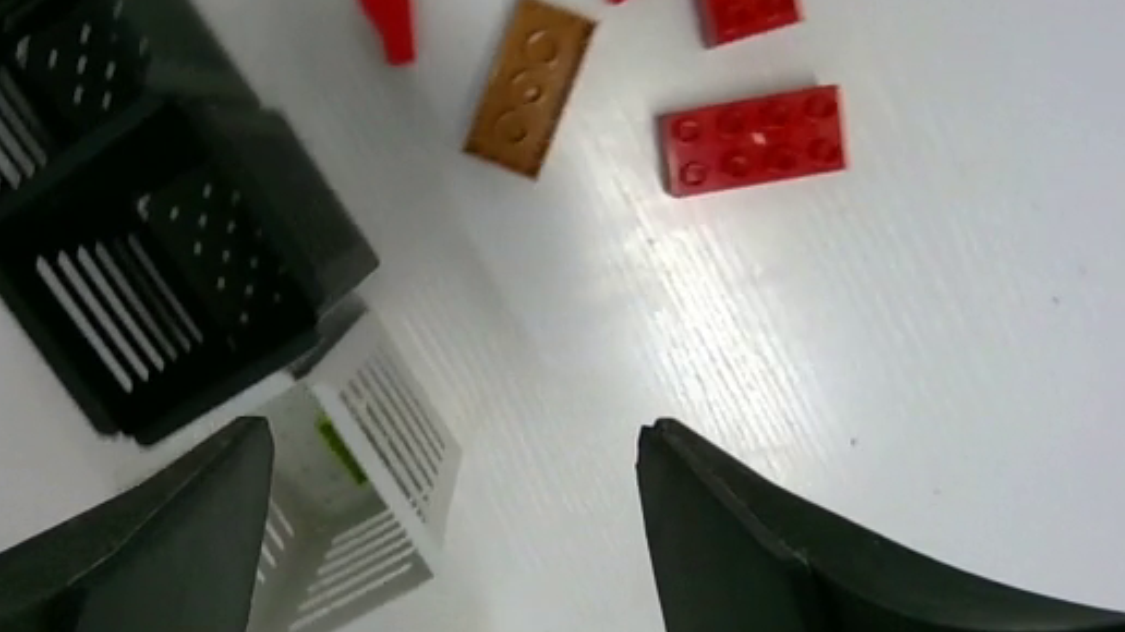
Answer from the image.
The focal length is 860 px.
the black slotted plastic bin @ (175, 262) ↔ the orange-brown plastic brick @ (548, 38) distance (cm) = 17.6
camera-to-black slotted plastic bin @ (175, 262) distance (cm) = 35.5
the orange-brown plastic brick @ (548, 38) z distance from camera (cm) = 32.4
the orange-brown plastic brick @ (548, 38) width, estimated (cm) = 3.1
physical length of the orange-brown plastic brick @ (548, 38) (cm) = 6.2
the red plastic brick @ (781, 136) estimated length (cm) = 6.4
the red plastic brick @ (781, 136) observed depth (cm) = 31.3
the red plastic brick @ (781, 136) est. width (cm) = 3.0
